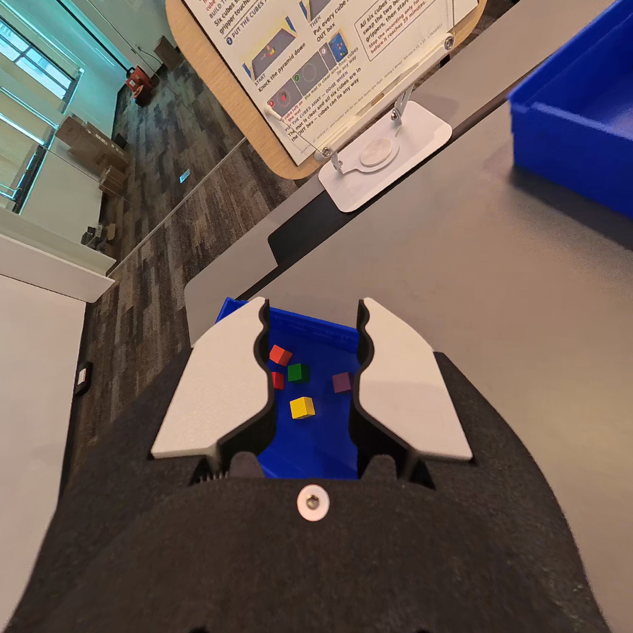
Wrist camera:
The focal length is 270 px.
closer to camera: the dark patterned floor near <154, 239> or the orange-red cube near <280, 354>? orange-red cube
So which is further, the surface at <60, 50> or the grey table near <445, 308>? surface at <60, 50>
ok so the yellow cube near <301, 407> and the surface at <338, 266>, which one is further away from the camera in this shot surface at <338, 266>
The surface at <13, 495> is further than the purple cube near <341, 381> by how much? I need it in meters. 1.354
